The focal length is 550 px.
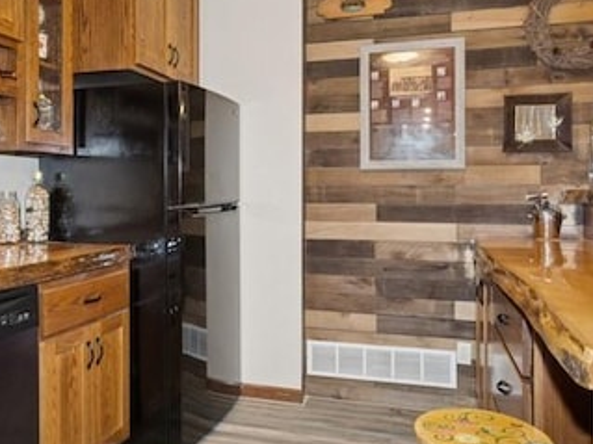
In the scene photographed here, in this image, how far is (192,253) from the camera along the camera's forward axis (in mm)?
2604

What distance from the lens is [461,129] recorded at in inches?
125

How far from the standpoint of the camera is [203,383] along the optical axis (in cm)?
270

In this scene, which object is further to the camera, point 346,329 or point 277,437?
point 346,329

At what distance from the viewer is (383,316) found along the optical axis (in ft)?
10.8

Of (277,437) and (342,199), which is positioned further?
(342,199)

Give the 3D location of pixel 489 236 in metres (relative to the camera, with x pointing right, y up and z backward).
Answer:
(0.99, -0.07, -3.01)

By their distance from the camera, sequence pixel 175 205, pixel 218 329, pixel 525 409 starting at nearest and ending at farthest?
1. pixel 525 409
2. pixel 175 205
3. pixel 218 329

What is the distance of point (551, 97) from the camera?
122 inches

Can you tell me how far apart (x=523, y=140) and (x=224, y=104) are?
163cm

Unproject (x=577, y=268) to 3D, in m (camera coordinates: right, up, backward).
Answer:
(0.83, -0.14, -1.77)

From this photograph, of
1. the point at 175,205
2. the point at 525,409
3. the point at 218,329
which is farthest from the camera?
the point at 218,329

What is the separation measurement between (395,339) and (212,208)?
53.1 inches

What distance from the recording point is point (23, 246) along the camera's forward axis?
2320mm

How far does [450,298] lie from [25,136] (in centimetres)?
238

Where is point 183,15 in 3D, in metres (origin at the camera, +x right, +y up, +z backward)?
(-0.65, 1.17, -3.01)

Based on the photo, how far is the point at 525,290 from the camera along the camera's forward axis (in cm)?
137

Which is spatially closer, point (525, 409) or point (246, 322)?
point (525, 409)

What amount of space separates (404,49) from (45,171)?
209 cm

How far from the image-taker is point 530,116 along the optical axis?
10.2 ft

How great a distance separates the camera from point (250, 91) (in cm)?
326

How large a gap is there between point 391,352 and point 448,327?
13.8 inches

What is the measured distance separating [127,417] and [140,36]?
1753mm
